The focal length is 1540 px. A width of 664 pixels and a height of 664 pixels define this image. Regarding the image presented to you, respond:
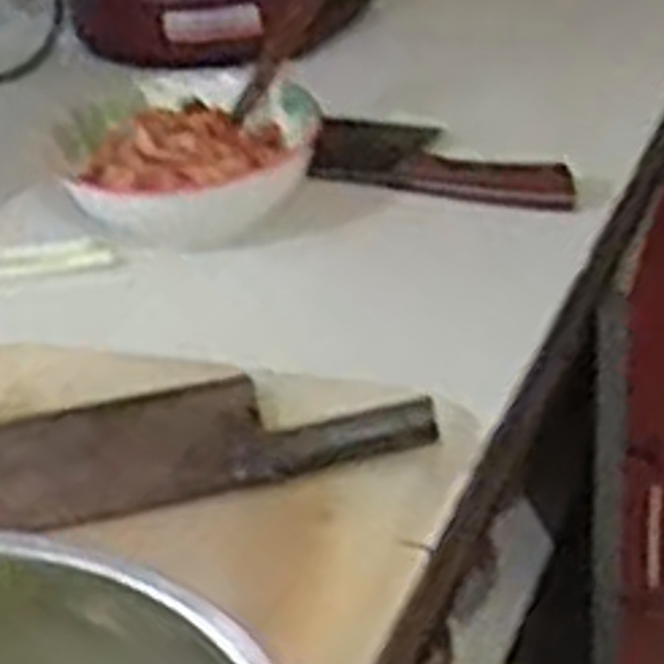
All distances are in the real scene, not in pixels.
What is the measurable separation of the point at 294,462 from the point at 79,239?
30.4 cm

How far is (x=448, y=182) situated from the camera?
3.327 feet

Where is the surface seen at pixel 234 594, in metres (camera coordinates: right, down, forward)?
(-0.045, 0.120, 0.703)

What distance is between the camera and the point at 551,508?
46.98 inches

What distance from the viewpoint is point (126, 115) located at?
1.03 metres

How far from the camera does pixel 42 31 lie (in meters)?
1.28

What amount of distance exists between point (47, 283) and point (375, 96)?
0.43 meters

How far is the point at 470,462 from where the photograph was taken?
0.77m

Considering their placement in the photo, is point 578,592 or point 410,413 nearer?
point 410,413

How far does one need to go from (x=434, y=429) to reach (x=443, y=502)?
3.6 centimetres

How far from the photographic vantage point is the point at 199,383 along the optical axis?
2.760 feet

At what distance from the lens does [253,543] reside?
2.355 ft

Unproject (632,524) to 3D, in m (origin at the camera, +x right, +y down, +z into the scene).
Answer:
(0.233, 0.149, 1.181)

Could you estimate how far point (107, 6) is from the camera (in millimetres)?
1219

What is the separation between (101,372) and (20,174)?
0.23m

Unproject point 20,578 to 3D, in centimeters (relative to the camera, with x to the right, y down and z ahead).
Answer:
(-10.9, 8.6, 53.9)

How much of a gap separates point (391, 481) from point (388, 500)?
0.01 meters

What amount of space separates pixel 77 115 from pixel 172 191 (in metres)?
0.12

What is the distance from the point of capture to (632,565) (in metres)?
1.22
